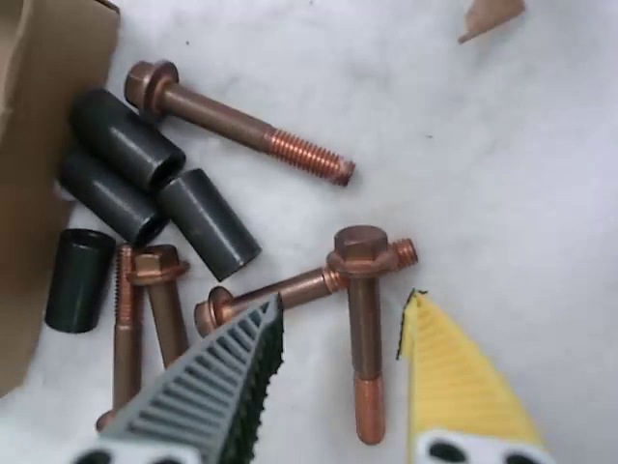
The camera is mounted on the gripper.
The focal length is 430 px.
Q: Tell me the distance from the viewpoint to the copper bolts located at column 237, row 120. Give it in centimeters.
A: Depth: 14.7 centimeters.
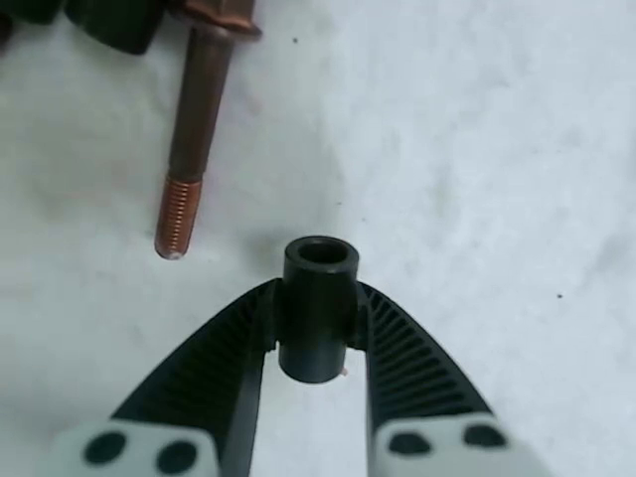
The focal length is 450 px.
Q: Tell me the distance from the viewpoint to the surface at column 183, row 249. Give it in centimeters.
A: Depth: 13.6 centimeters.
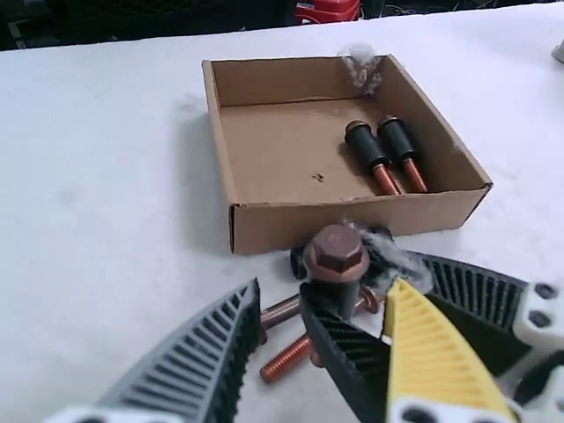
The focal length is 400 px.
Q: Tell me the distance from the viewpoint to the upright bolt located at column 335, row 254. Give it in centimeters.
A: Depth: 12.6 centimeters.
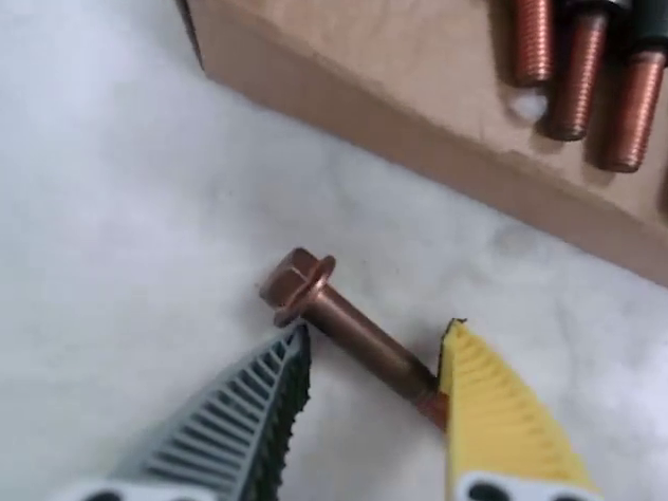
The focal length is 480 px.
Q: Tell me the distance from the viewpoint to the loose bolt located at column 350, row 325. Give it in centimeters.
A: Depth: 12.4 centimeters.
